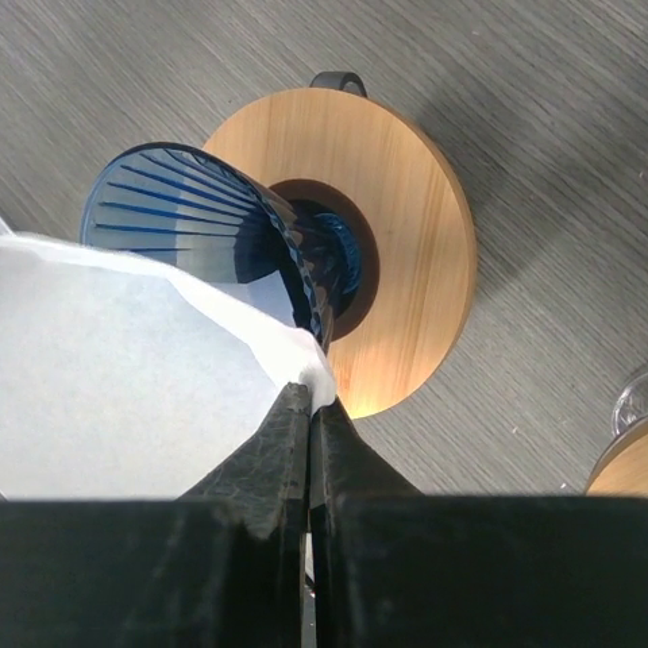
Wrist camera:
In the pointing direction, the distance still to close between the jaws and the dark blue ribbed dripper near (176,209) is 6.9 cm.
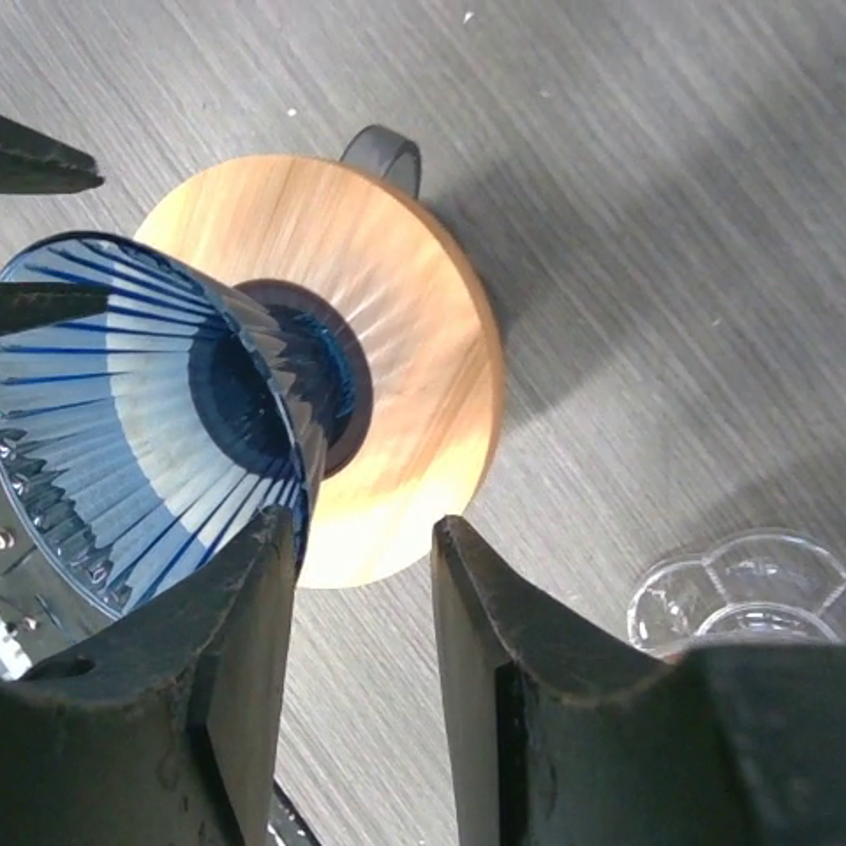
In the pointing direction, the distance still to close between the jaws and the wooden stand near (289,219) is 8.2 cm.
